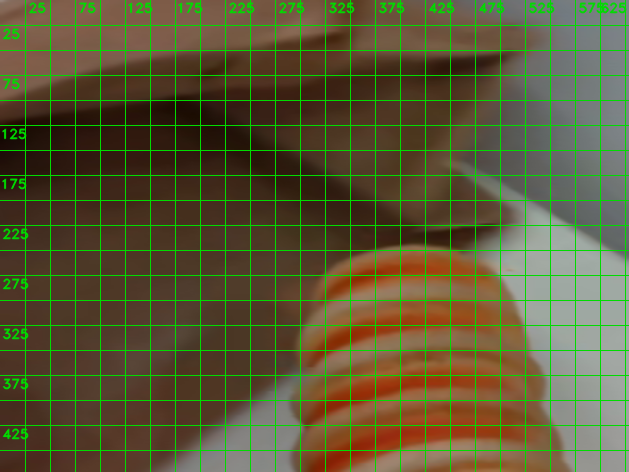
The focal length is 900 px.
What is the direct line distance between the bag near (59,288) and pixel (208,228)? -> 6.6 cm
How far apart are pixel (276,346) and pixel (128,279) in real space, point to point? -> 6.5 cm
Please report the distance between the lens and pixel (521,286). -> 37.8 cm
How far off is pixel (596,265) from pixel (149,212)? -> 19.0 cm
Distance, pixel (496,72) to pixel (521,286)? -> 10.1 cm
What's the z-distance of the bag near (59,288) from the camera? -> 34.9 cm
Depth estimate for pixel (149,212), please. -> 37.9 cm
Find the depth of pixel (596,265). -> 39.0 cm
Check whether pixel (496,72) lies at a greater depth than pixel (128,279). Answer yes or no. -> Yes
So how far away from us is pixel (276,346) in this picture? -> 34.3 cm
